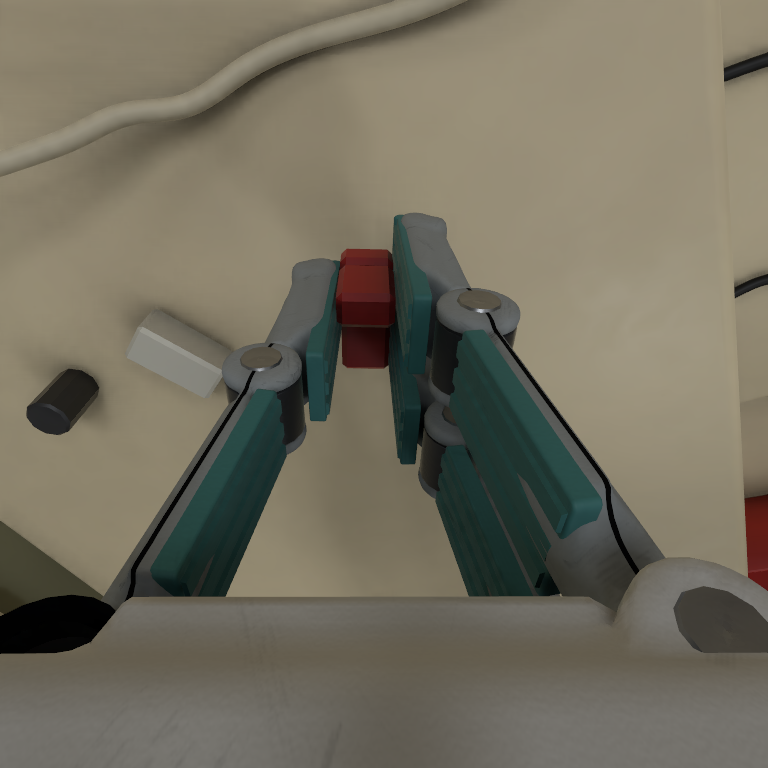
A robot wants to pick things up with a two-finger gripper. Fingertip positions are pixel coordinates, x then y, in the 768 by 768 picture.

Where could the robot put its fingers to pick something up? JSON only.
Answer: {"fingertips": [[29, 361], [115, 417]]}

